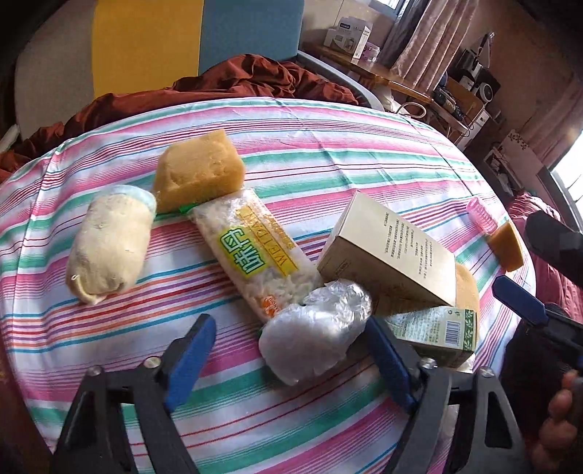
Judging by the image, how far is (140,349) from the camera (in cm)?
10.5

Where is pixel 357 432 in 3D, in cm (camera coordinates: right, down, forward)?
(4.5, 11.8, 10.9)

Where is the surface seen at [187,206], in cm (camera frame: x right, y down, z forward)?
(-7.4, -3.5, 14.8)

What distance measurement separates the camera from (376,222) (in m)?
0.134

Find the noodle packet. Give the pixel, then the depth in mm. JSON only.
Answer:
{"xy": [251, 248], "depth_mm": 137}

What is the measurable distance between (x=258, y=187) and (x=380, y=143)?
23.4cm

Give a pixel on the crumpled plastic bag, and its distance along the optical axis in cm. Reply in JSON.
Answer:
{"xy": [315, 334], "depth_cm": 10.4}

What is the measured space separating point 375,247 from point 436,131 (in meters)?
0.635

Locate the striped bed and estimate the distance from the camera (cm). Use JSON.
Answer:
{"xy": [364, 160], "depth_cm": 25.9}

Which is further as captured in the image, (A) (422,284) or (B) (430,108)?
(B) (430,108)

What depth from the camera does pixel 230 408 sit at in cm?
10.4

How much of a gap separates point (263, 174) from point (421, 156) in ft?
1.019

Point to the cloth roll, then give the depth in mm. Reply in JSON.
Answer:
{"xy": [109, 244], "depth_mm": 93}

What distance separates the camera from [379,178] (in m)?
0.250

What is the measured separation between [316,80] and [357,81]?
1.083ft

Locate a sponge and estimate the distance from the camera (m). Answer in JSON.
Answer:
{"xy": [199, 170], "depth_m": 0.147}

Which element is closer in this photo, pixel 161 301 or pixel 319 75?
pixel 161 301

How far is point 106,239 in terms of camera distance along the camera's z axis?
92mm

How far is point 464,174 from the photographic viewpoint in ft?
1.225

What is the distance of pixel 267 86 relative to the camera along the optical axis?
0.395m

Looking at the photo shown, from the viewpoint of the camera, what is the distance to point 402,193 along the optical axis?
247 mm

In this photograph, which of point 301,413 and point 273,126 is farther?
point 273,126
